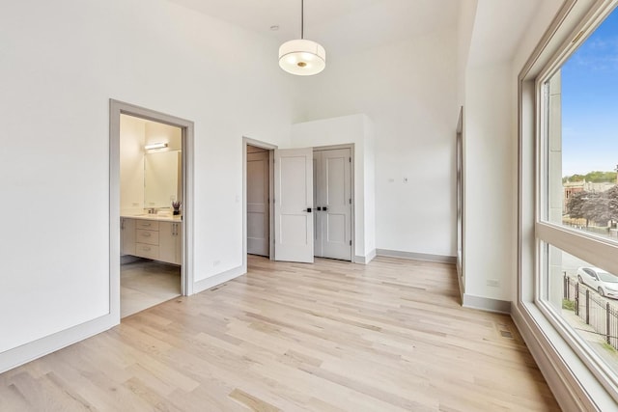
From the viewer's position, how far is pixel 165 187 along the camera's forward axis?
5.09 meters

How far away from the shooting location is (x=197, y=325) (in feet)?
8.68

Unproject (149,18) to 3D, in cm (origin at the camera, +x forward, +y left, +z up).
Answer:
(299, 178, 209)

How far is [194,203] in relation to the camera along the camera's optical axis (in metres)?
3.52

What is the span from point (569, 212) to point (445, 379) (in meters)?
1.47

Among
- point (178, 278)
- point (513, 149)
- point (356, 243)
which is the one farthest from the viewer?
point (356, 243)

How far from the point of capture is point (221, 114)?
390 centimetres

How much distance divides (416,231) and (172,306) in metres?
4.27

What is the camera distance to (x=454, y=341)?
2344mm

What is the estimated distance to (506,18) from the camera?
2.14 meters

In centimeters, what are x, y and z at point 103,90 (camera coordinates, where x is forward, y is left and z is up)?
(258, 197, 112)

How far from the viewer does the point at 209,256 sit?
375 centimetres

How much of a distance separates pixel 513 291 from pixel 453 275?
1.45 metres

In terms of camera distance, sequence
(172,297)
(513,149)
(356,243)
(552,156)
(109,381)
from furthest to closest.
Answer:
(356,243)
(172,297)
(513,149)
(552,156)
(109,381)

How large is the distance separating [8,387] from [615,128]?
3.98 m

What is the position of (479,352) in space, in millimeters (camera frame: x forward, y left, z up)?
(2168, -1378, -1187)

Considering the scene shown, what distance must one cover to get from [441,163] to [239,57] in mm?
3930

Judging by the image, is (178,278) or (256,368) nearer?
(256,368)

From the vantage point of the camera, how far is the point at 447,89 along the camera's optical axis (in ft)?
16.1

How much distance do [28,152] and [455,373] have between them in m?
3.63

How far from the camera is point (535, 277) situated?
2471mm

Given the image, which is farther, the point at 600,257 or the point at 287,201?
the point at 287,201

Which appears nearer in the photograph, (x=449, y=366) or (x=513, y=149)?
(x=449, y=366)
